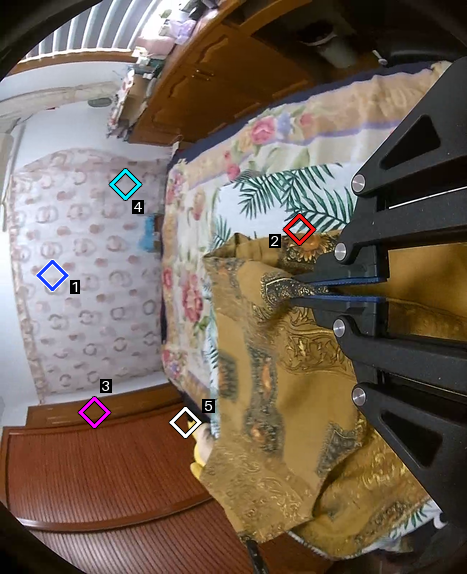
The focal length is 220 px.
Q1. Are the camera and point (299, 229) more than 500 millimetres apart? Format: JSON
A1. {"result": false}

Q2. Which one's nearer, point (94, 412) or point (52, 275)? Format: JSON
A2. {"result": "point (94, 412)"}

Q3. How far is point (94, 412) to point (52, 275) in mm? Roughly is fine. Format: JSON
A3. {"result_mm": 1197}

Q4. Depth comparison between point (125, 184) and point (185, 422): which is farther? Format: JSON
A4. {"result": "point (125, 184)"}

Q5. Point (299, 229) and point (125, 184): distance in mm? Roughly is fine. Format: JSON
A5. {"result_mm": 1947}

